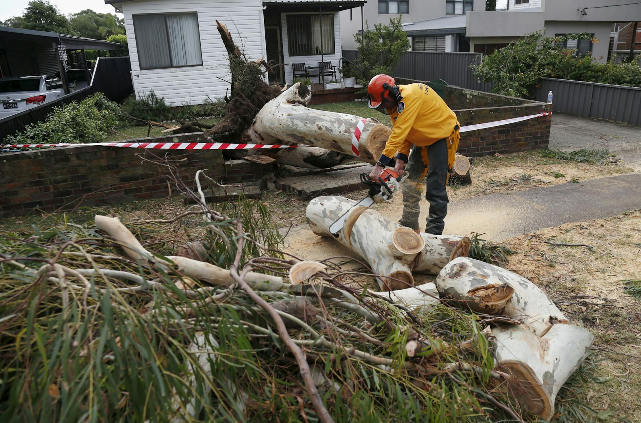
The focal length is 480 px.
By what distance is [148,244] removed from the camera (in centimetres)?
320

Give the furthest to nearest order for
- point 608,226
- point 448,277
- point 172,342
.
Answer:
1. point 608,226
2. point 448,277
3. point 172,342

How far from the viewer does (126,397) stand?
182cm

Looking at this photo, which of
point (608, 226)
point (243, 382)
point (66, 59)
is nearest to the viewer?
point (243, 382)

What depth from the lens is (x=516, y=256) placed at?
4922mm

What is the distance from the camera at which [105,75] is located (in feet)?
63.6

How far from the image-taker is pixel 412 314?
289 centimetres

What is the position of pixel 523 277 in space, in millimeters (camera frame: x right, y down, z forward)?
(1705, 552, 4004)

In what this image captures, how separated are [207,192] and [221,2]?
1070 cm

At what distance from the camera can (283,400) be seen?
2.11 m

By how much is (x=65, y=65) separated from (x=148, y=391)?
27.8 metres

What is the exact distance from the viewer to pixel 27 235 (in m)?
2.79

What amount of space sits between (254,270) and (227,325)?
1.06 metres

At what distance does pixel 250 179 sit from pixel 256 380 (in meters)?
5.84

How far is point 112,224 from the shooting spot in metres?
2.92

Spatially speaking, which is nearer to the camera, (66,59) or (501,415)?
(501,415)

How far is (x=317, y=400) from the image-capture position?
1.96m

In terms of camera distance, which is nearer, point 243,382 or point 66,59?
point 243,382

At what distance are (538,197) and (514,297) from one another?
3825 mm

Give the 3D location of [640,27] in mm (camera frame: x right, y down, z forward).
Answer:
(21424, -12297, 31875)

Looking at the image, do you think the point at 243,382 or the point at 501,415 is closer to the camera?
the point at 243,382

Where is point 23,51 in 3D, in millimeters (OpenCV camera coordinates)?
(-17405, -9383, 27938)

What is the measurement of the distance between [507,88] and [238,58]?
7618 millimetres
